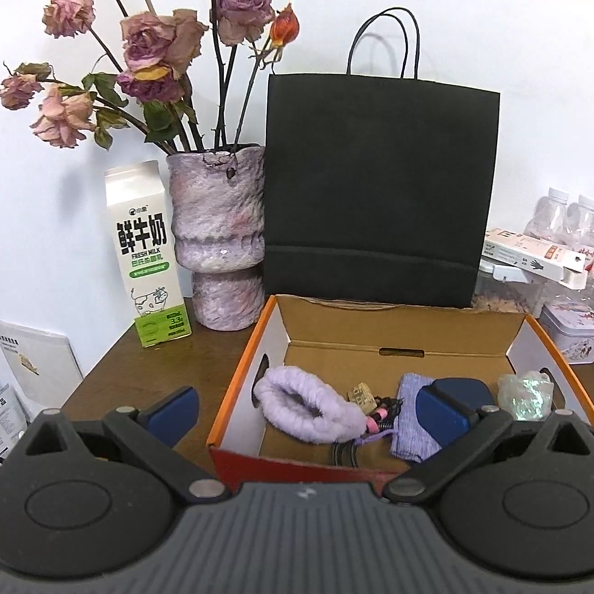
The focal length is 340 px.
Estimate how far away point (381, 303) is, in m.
0.39
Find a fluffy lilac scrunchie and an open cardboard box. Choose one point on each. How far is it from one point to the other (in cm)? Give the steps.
Fluffy lilac scrunchie: at (300, 407), depth ≈ 28.1 cm
Open cardboard box: at (241, 366), depth ≈ 28.1 cm
Offset in the image plane ≈ 6.1 cm
Depth offset = 28.1 − 28.1 = 0.0 cm
Total distance = √(offset in the image plane² + depth offset²) = √(6.1² + 0.0²) = 6.1 cm
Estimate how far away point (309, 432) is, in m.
0.25
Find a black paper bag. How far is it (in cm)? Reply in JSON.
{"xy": [378, 192], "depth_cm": 34.2}
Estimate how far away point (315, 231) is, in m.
0.37
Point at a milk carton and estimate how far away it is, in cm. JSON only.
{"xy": [147, 256], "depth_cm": 36.8}
